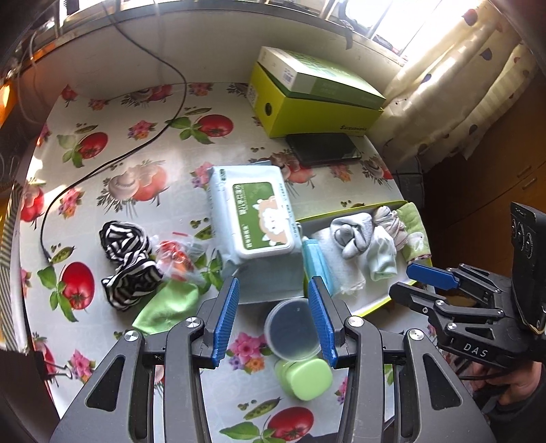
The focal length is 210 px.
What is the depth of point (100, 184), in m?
0.245
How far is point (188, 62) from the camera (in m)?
0.311
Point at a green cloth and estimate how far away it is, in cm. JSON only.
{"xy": [175, 300], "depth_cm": 21.3}
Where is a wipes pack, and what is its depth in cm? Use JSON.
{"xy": [258, 243], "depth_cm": 21.4}
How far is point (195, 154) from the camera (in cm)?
31.2
